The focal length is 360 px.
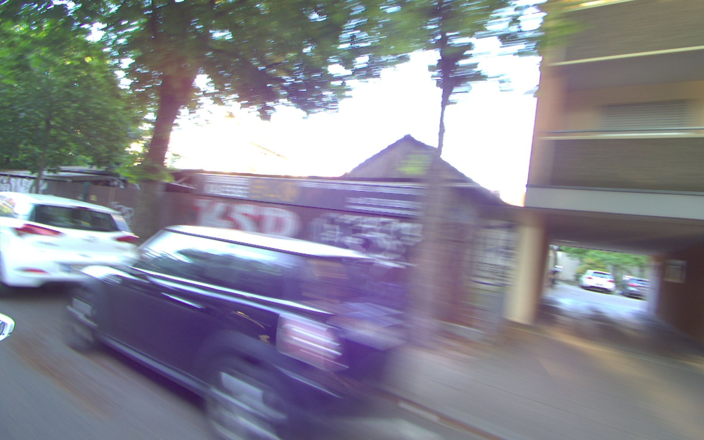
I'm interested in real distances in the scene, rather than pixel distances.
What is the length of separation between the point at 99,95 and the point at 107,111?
1832 mm

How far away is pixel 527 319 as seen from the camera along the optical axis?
8.68 metres

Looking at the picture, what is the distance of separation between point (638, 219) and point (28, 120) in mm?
18554

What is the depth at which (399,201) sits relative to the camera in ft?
22.3

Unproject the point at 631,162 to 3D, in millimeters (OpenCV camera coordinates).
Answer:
(5439, -1273, 7088)

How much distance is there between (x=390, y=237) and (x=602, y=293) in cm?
2487

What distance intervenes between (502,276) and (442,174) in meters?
4.41

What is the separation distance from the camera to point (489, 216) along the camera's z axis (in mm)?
8962

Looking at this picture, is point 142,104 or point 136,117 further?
point 136,117

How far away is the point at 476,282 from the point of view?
9.01 meters

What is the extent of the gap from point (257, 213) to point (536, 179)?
6.57m

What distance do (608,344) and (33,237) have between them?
1006 centimetres

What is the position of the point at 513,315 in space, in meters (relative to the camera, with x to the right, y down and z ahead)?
(3.70, 1.90, 8.34)

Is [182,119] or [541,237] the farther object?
[182,119]

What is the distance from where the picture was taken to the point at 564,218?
8.91 m

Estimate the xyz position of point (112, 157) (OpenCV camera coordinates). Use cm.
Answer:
(-1041, -301, 1563)

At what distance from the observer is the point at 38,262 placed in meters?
4.96

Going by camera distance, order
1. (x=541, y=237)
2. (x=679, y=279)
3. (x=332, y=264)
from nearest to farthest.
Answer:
(x=332, y=264) → (x=541, y=237) → (x=679, y=279)

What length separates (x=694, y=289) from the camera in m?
9.93

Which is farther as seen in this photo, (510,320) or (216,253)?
(510,320)

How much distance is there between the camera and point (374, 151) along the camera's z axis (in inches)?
537

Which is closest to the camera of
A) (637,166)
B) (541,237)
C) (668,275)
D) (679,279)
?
(637,166)

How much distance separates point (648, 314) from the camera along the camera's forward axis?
49.5 ft
